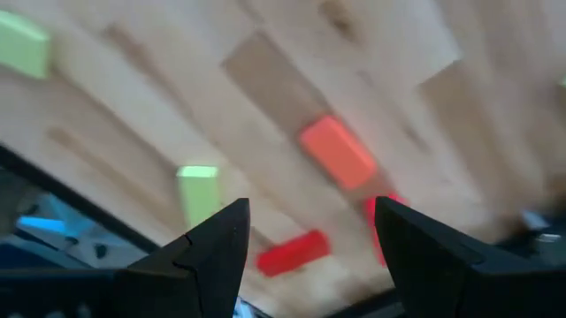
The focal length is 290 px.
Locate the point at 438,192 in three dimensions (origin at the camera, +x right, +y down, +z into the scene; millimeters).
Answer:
(136, 30, 261)

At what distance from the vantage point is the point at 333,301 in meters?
0.355

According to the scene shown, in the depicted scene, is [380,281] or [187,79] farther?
[380,281]

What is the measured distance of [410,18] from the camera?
183 millimetres

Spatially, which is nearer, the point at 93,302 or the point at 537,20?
the point at 93,302

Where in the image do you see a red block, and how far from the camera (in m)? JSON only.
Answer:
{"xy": [292, 252], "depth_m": 0.290}

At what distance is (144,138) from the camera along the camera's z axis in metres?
0.231

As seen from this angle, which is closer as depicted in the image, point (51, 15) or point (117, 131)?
point (51, 15)

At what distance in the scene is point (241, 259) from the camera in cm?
9.2

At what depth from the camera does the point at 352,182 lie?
0.234 meters

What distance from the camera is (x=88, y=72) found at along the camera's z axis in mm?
202

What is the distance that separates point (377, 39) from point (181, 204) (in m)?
0.216

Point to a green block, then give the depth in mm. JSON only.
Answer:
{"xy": [199, 189], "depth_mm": 243}

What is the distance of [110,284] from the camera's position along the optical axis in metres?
0.035

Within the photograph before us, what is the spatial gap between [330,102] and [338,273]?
0.677 ft

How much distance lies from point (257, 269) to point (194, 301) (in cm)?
27.9

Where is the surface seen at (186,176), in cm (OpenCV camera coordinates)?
(-8.5, 1.4, 23.6)

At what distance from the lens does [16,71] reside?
20.2 cm

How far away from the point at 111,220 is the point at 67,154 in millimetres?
77

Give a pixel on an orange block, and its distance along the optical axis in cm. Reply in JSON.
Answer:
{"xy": [336, 153], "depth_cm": 22.0}
